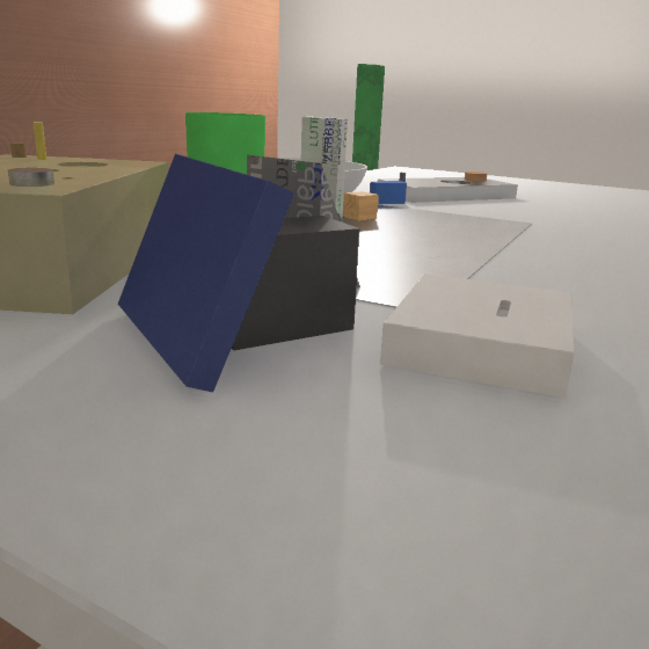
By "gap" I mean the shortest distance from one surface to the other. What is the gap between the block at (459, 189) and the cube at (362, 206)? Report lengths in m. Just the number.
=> 0.14
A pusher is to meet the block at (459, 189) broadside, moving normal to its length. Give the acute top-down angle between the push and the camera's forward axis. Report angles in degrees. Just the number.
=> 26
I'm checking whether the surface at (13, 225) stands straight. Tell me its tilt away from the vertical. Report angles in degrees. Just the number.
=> 0
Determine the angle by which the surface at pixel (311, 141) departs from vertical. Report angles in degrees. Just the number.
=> 0
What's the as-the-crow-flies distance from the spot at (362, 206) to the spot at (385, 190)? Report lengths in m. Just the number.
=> 0.14
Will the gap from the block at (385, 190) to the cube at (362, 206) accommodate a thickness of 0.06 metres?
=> yes
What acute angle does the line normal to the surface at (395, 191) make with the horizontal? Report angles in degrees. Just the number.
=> 0
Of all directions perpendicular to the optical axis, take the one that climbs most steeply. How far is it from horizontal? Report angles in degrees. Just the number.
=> 70
